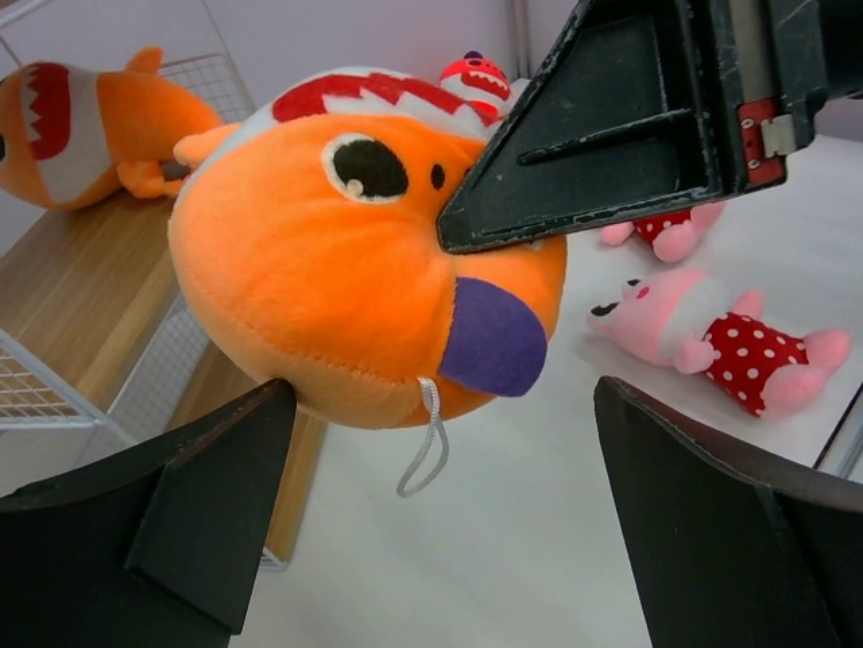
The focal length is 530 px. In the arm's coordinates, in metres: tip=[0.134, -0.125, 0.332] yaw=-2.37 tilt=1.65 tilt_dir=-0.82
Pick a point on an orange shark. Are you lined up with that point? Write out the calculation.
Orange shark: pixel (85, 134)
Spot straight below the gripper: (441, 392)
Offset right in the picture ≈ -0.278 m
Offset up in the picture ≈ 0.285 m
Picture right, in the arm's axes = (cos(yaw), sin(yaw)) = (cos(-2.37), sin(-2.37)) = (-0.717, -0.697)
Picture up, in the arm's axes = (-sin(yaw), cos(yaw)) = (0.697, -0.717)
Move = offset right × picture right + offset up × picture up = -0.278 × (-0.717, -0.697) + 0.285 × (0.697, -0.717) = (0.398, -0.011) m
Target = tip + move = (0.134, -0.125) + (0.398, -0.011) = (0.532, -0.136) m
Length of the move = √(0.398² + (-0.011)²) = 0.398 m
Lined up (within 0.02 m)? 0.398 ≥ 0.02, so no
